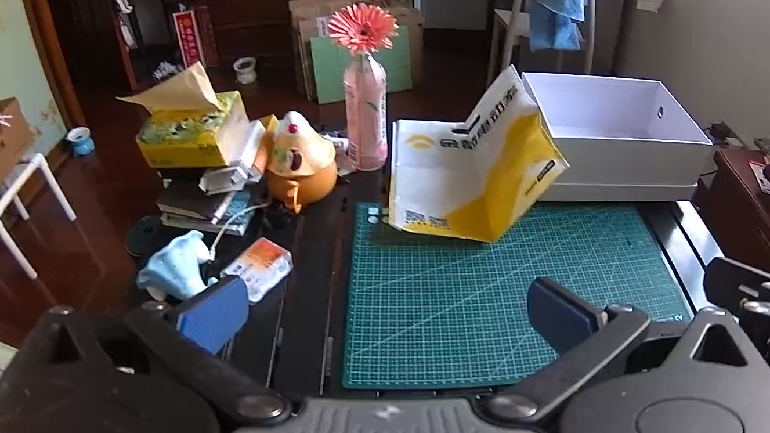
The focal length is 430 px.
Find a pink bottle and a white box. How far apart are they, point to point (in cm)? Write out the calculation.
Pink bottle: pixel (364, 77), depth ≈ 61.4 cm
White box: pixel (628, 140), depth ≈ 54.5 cm
Difference in the image plane ≈ 38.8 cm
Depth difference = 61.4 − 54.5 = 6.9 cm
Total distance = √(difference in the image plane² + depth difference²) = √(38.8² + 6.9²) = 39.4 cm
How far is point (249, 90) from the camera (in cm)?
206.9
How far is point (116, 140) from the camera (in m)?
1.770
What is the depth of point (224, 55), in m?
2.170
